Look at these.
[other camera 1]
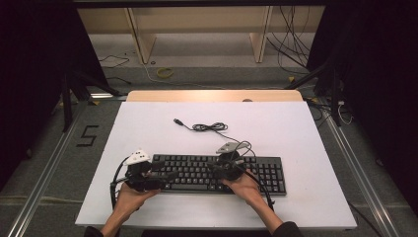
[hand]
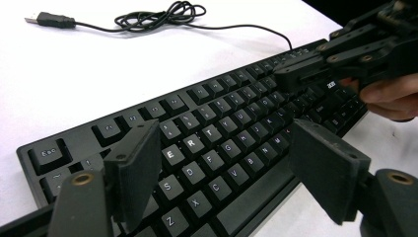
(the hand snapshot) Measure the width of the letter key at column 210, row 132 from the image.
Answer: That'd be about 1.6 centimeters.
